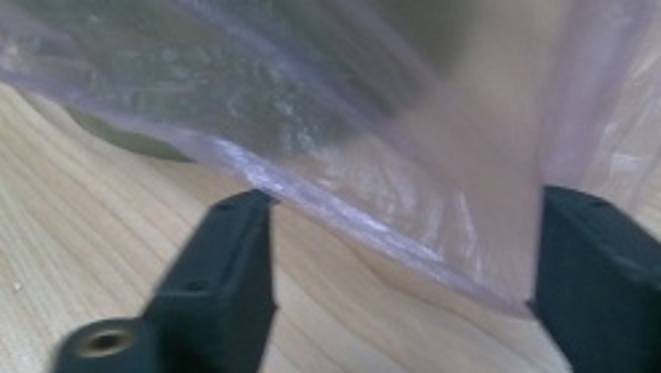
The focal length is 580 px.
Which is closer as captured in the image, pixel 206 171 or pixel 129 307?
pixel 129 307

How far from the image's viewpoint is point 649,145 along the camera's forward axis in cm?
16.4

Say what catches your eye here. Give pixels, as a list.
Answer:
- bag (393, 134)

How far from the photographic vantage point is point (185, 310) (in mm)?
70

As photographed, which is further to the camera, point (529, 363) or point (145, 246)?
point (145, 246)

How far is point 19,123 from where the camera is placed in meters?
0.19

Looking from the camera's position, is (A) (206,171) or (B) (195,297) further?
(A) (206,171)

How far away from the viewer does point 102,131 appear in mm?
185

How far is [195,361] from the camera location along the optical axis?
0.232 ft

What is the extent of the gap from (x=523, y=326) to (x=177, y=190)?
10.1cm

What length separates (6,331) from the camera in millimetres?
144

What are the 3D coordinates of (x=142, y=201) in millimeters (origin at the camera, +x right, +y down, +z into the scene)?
(-53, 4, 168)

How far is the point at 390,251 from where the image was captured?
14.4 centimetres

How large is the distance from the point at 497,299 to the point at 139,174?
0.358 ft

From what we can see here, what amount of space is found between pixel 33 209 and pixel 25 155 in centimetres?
2.4

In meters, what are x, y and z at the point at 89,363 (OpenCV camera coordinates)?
(-0.026, 0.019, 0.063)

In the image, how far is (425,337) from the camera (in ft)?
0.44
